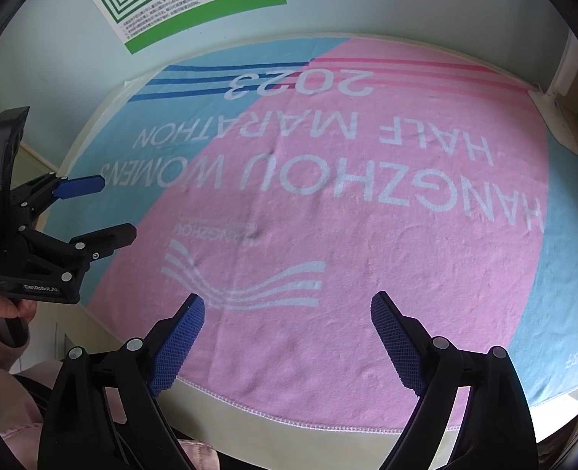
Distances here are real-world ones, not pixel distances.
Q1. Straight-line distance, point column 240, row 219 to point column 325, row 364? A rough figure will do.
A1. 0.15 metres.

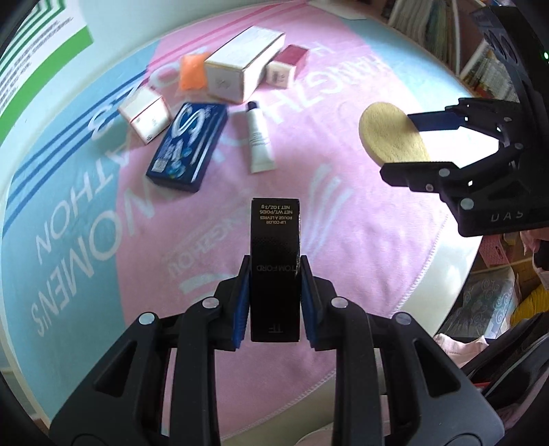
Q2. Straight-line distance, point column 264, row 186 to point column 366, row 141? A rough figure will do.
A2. 0.09 metres.

